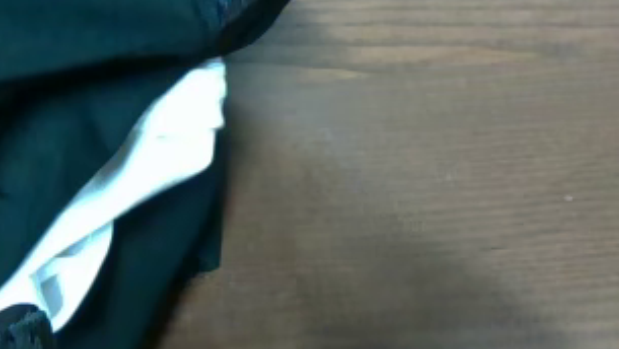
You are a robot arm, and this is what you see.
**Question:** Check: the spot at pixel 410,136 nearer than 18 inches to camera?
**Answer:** yes

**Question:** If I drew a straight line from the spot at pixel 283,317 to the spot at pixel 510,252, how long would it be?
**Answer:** about 3.5 inches

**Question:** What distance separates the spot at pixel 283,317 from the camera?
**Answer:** about 9.6 inches

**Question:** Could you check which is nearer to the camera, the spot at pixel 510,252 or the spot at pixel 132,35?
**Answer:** the spot at pixel 132,35

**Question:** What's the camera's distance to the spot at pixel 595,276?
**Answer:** about 9.5 inches

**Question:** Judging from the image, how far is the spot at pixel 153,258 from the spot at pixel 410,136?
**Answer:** about 4.9 inches

